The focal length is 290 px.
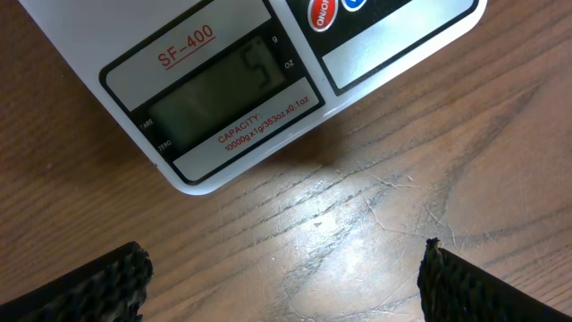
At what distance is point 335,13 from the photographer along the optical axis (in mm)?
110

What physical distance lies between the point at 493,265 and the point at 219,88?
17.9cm

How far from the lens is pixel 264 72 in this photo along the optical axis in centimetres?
11.3

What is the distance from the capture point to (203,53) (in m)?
0.108

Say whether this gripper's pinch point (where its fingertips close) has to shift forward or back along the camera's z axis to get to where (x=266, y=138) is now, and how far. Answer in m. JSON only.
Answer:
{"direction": "forward", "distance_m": 0.027}

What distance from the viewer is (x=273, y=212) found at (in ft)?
0.486

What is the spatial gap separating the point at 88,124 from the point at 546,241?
249 mm

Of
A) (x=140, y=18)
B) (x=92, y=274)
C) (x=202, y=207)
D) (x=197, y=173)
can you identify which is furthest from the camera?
(x=202, y=207)

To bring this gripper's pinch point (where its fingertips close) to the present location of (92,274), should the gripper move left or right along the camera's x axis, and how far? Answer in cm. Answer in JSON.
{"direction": "left", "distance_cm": 4.7}

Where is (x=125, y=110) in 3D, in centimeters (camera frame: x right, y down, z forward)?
(-6.2, -1.9, 11.1)

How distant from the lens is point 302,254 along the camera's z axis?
0.509 feet

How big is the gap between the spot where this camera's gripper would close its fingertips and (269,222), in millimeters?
55

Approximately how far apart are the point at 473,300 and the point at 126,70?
0.432 feet

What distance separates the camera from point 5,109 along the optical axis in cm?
12.6

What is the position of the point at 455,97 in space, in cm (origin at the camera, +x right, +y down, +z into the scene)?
(8.1, -3.1, 14.0)

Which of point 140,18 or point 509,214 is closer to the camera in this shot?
point 140,18

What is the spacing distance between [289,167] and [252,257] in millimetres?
52

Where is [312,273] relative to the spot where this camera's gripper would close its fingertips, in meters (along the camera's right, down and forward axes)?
(0.014, 0.028, 0.063)

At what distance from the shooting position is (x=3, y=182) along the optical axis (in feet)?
0.440

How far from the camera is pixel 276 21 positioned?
0.108 meters

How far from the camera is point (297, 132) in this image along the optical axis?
124 mm

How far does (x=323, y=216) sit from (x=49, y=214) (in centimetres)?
13.5

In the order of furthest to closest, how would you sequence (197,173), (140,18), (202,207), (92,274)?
1. (202,207)
2. (197,173)
3. (140,18)
4. (92,274)

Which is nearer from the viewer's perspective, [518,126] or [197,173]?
[197,173]

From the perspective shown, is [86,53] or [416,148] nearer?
[86,53]

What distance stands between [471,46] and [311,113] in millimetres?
84

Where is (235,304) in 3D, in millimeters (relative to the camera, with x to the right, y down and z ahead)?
(-29, 79, 160)
